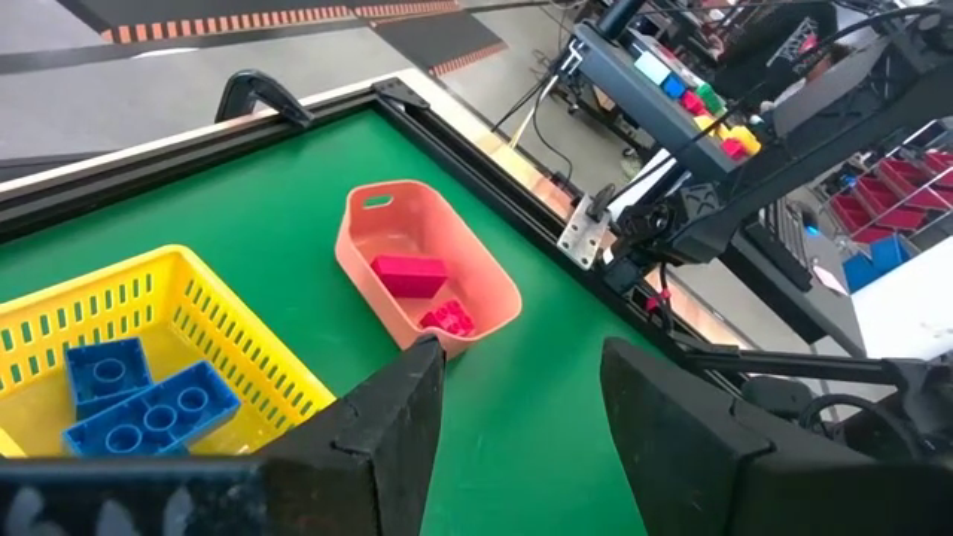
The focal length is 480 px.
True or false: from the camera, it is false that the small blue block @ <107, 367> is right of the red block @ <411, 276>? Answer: true
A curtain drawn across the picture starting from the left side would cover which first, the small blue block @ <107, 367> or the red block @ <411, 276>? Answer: the small blue block
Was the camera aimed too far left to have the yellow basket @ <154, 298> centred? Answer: no
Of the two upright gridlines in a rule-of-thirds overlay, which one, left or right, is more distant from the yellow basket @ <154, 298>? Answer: right
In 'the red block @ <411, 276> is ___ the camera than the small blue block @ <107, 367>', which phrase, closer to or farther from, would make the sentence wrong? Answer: closer to
